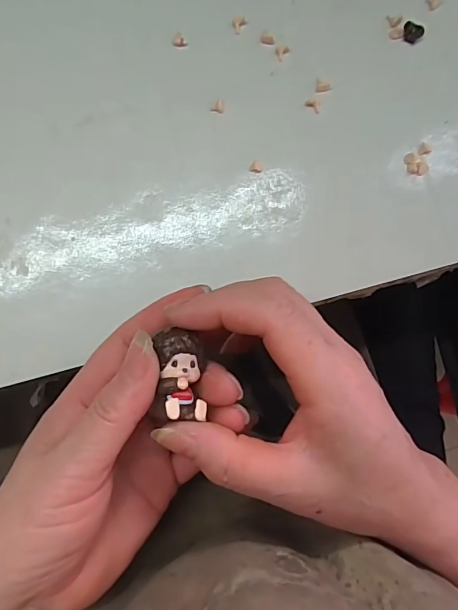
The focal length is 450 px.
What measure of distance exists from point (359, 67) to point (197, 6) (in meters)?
0.098

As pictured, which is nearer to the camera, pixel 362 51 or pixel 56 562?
pixel 56 562

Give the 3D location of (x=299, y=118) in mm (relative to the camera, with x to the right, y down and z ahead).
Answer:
(40, -105, 252)

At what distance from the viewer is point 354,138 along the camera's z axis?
250mm

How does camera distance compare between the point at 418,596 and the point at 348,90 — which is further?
the point at 348,90

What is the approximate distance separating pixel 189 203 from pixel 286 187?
5.5 centimetres

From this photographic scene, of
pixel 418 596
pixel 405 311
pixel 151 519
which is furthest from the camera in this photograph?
pixel 405 311

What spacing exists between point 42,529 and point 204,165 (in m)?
0.191

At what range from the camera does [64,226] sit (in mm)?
250

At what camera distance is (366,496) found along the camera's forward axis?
0.180 m

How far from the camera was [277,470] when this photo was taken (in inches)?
6.99

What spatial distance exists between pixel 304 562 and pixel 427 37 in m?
0.282

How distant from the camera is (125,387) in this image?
6.85 inches

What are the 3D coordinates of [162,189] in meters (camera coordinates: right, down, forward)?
(-0.037, -0.065, 0.251)

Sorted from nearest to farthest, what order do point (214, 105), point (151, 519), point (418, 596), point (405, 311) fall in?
point (418, 596) < point (151, 519) < point (214, 105) < point (405, 311)

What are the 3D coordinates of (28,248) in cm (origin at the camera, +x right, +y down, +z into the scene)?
(-11.2, -3.2, 24.9)

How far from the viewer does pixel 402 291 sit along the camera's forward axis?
402 mm

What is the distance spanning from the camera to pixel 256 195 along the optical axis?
0.250 metres

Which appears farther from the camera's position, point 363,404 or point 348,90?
point 348,90

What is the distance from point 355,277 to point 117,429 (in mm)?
152

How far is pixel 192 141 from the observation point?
25.0cm

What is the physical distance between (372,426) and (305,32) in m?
0.217

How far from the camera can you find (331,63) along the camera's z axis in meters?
0.252
